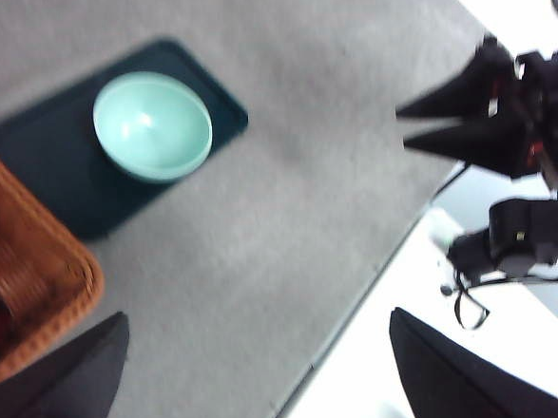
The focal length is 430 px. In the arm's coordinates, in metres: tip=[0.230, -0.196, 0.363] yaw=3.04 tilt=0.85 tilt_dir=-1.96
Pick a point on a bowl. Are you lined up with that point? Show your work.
Bowl: at (151, 120)
Where the gripper would land if lowered vertically: (156, 395)
Gap right in the image ≈ -0.037 m
Gap up in the image ≈ 0.300 m
Image right, in the arm's axes = (cos(yaw), sin(yaw)) = (cos(3.04), sin(3.04)) = (-0.995, 0.101)
Image up, in the arm's axes = (-sin(yaw), cos(yaw)) = (-0.101, -0.995)
Move = gap right × image right + gap up × image up = -0.037 × (-0.995, 0.101) + 0.300 × (-0.101, -0.995) = (0.007, -0.302) m
Goal = tip + move = (0.230, -0.196) + (0.007, -0.302) = (0.237, -0.498) m
Distance to move = √(0.007² + (-0.302)²) = 0.302 m
Lined up (within 0.02 m)? 0.302 ≥ 0.02, so no
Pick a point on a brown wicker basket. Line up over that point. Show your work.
Brown wicker basket: at (39, 270)
Where the gripper would land if lowered vertically: (156, 395)
Gap right in the image ≈ -0.118 m
Gap up in the image ≈ 0.106 m
Image right, in the arm's axes = (cos(yaw), sin(yaw)) = (cos(3.04), sin(3.04)) = (-0.995, 0.101)
Image up, in the arm's axes = (-sin(yaw), cos(yaw)) = (-0.101, -0.995)
Move = gap right × image right + gap up × image up = -0.118 × (-0.995, 0.101) + 0.106 × (-0.101, -0.995) = (0.107, -0.117) m
Goal = tip + move = (0.230, -0.196) + (0.107, -0.117) = (0.337, -0.313) m
Distance to move = √(0.107² + (-0.117)²) = 0.159 m
Already lined up (within 0.02 m)? 0.159 ≥ 0.02, so no
